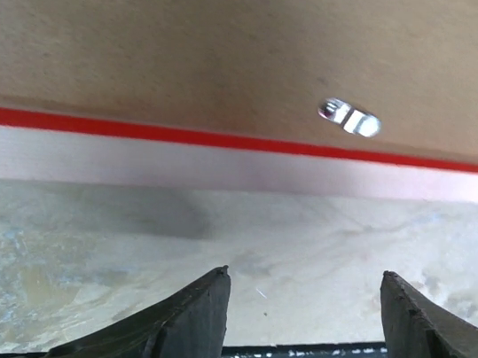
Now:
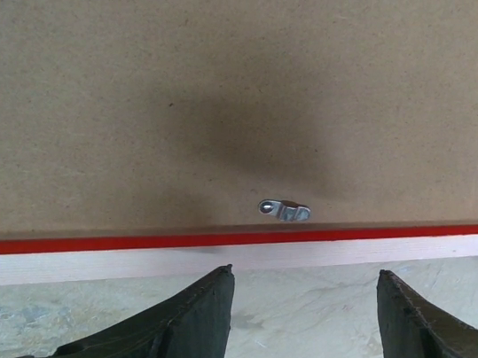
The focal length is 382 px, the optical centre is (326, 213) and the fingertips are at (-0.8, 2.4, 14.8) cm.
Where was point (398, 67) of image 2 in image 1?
out of view
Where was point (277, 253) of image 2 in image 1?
[318, 174]
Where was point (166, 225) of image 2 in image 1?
[194, 111]
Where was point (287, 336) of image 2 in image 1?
[293, 285]
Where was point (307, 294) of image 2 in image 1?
[329, 237]
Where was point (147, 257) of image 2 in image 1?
[152, 156]
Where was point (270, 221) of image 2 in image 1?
[328, 128]
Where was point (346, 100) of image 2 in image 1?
out of view
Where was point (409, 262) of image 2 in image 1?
[444, 208]
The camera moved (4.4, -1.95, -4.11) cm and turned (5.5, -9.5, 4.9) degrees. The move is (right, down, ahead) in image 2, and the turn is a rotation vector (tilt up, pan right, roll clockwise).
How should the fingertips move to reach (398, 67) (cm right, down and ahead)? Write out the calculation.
Match in image 1: out of view, so can't triangulate
Depth by eye ~ 14.1 cm
Right of the camera = (x - centre x) * depth / focal length = (398 - 326) * 14.1 / 382 = 2.7 cm
Down from the camera = (y - centre y) * depth / focal length = (67 - 213) * 14.1 / 382 = -5.4 cm
Offset = (right, down, depth) - fingertips = (2.7, -5.4, 14.1) - (-0.8, 2.4, 14.8) = (3.5, -7.8, -0.7) cm
Between the fingers? no
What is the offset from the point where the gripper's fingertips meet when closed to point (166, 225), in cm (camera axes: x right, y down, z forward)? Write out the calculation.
Match in image 1: (194, 111)
Lens distortion: small
With the camera's turn undone = (194, 111) rotated by (-5.5, 9.5, -4.9) degrees = (257, 161)
Disparity in x = 257 - 166 = 91 px
Pixels from centre = 257 - 326 = -69 px
Depth = (focal length * move right - pixels from centre * move ahead) / disparity = (382 * 4.4 - (-69) * (-4.11)) / 91 = (1680.8 - 283.59) / 91 = 1397.21 / 91 = 15.4 cm
Right of the camera = (x - centre x) * depth / focal length = (166 - 326) * 15.4 / 382 = -6.5 cm
Down from the camera = (y - centre y) * depth / focal length = (225 - 213) * 15.4 / 382 = 0.5 cm
Offset = (right, down, depth) - fingertips = (-6.5, 0.5, 15.4) - (-0.8, 2.4, 14.8) = (-5.7, -1.9, 0.6) cm
Between the fingers? no
